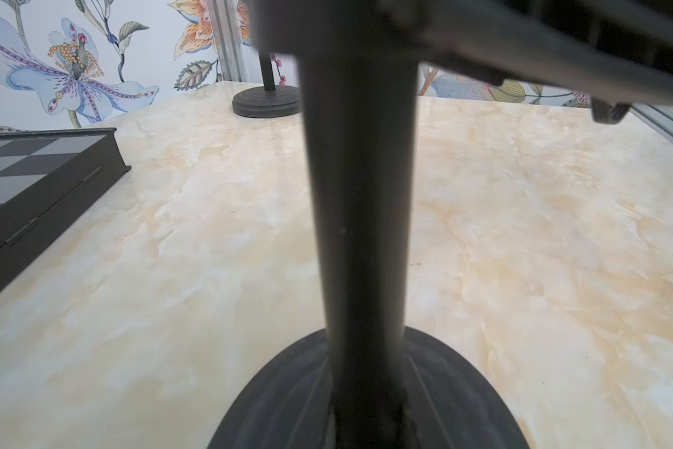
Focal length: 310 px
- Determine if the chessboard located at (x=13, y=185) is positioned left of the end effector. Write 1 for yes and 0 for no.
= 1
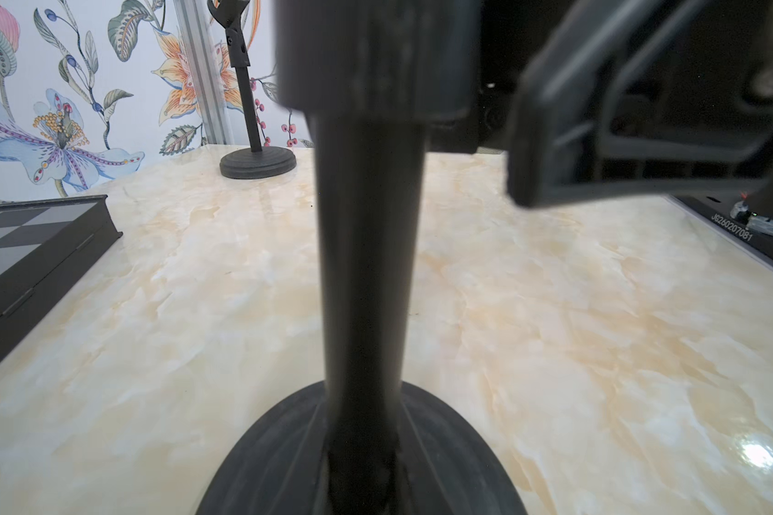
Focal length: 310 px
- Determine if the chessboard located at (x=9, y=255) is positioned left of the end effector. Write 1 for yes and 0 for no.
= 1
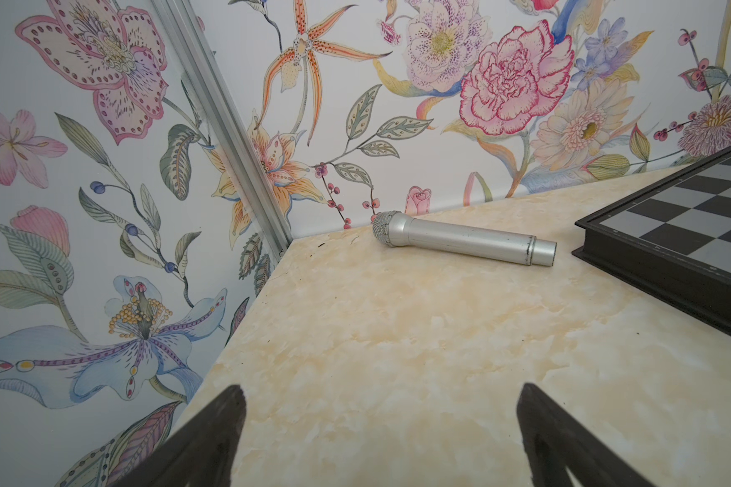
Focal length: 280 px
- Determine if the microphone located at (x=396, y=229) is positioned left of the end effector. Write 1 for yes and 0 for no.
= 0
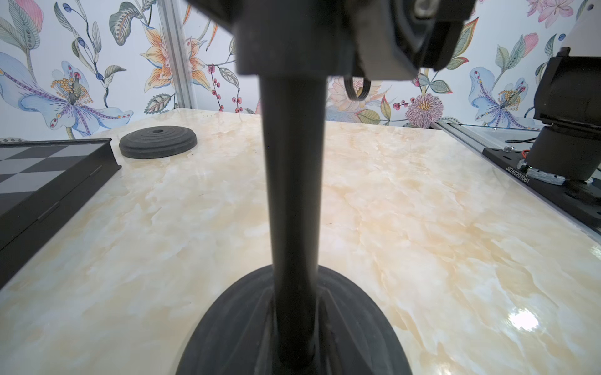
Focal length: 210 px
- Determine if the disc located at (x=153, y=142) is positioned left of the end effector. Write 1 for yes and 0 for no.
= 1
